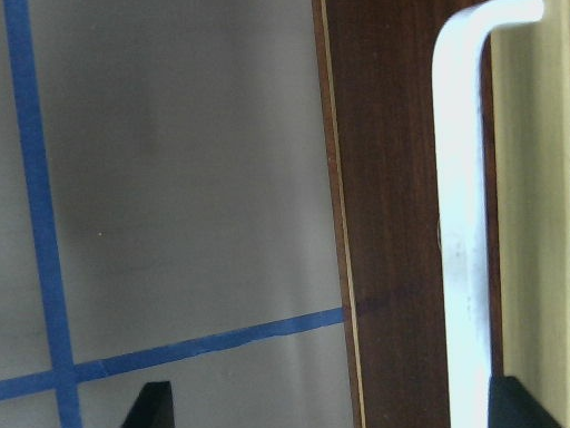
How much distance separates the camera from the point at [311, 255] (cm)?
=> about 31.1 cm
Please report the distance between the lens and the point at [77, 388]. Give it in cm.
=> about 27.1 cm
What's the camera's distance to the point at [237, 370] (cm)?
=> about 30.4 cm
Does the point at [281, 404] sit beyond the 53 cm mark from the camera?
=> no
